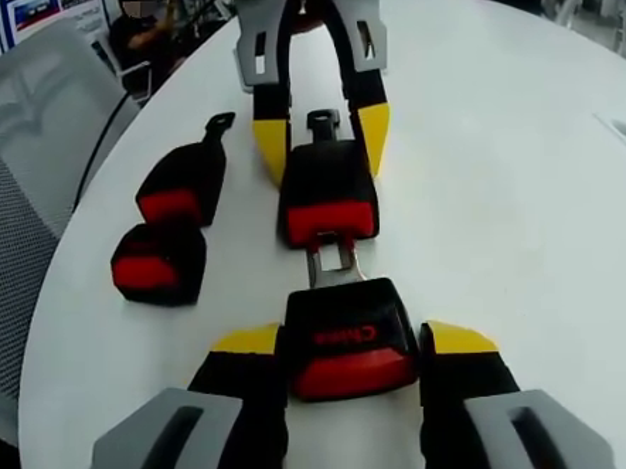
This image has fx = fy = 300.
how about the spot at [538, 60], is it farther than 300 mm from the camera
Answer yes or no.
yes

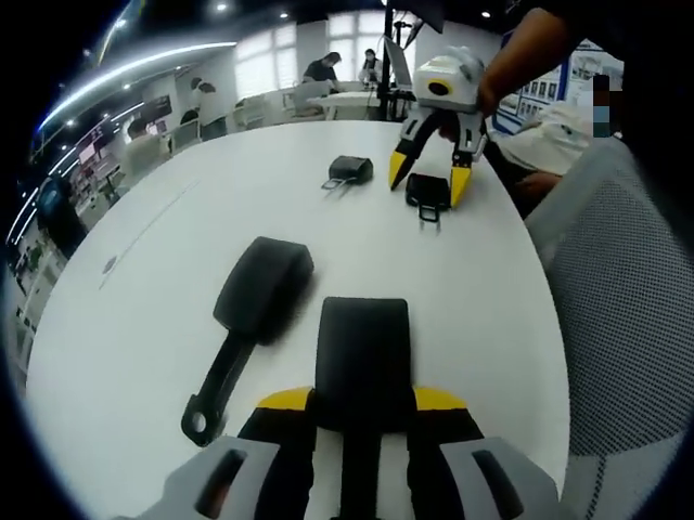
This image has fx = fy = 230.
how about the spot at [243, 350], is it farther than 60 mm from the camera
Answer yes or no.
yes

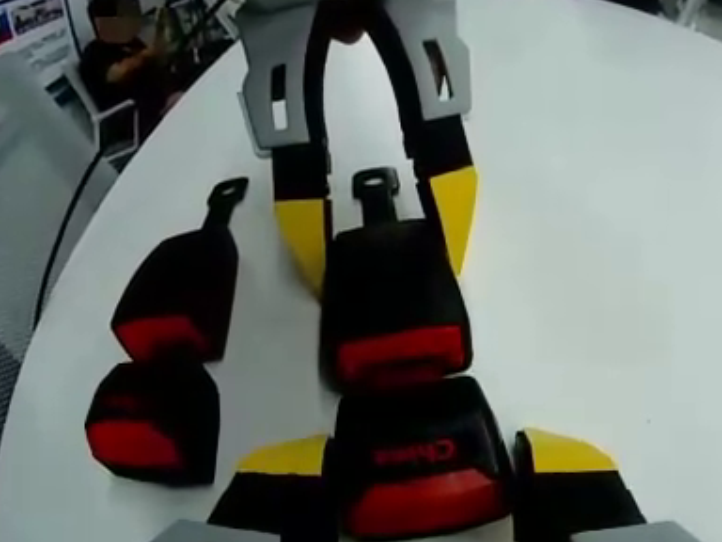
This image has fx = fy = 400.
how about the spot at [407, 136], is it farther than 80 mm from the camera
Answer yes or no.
yes

